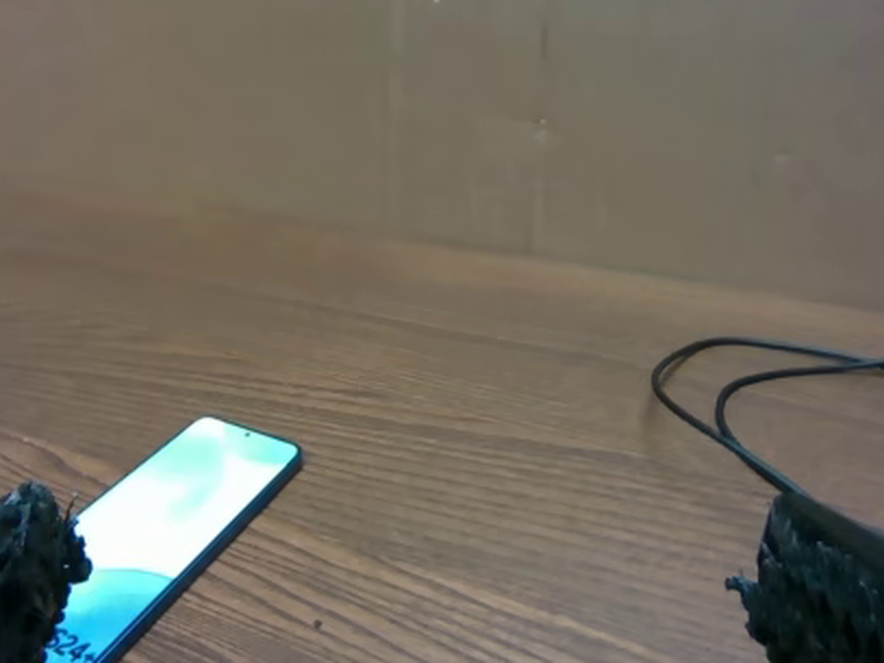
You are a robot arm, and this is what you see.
end effector lateral offset to the phone: Left 127 millimetres.
TCP to the phone along tool axis: 187 millimetres.
